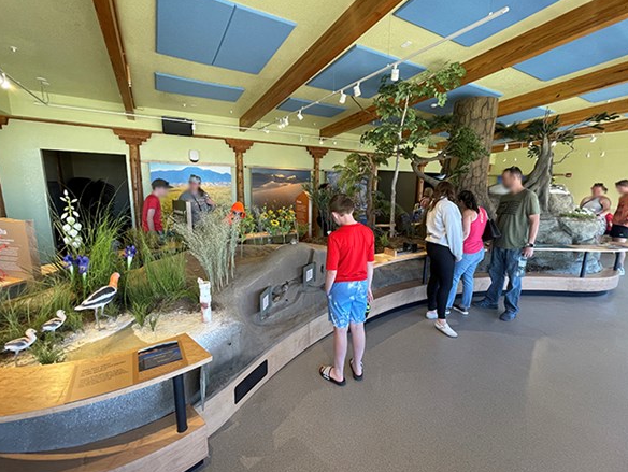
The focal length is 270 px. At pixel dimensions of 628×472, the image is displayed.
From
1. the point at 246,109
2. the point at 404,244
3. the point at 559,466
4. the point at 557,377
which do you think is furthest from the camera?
the point at 246,109

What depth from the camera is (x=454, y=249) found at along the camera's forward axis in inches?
110

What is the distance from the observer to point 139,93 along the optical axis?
16.2 feet

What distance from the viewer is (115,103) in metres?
5.58

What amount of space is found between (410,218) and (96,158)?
25.2ft

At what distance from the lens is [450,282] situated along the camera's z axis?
9.51 ft

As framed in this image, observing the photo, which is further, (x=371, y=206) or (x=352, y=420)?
(x=371, y=206)

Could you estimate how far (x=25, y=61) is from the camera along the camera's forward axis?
3755 mm

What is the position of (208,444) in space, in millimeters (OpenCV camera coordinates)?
(-618, 1227, 1603)

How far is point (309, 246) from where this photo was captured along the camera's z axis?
267 cm

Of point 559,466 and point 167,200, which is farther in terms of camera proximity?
point 167,200

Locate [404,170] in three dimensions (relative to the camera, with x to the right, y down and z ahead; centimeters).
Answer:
(346, -247, 1025)

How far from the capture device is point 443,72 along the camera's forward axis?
3.44m

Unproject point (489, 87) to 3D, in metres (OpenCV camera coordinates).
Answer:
(2.91, -2.44, 4.46)

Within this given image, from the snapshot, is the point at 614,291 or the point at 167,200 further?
the point at 167,200

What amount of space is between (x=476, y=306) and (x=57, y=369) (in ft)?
13.4

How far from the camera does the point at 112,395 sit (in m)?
1.05

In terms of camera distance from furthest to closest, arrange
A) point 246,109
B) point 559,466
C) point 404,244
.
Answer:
point 246,109
point 404,244
point 559,466

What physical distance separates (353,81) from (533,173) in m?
3.72

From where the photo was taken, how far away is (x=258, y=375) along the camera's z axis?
205 cm

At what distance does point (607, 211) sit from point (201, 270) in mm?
7841

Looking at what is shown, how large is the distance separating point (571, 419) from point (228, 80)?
549 centimetres

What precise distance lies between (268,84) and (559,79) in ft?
15.2
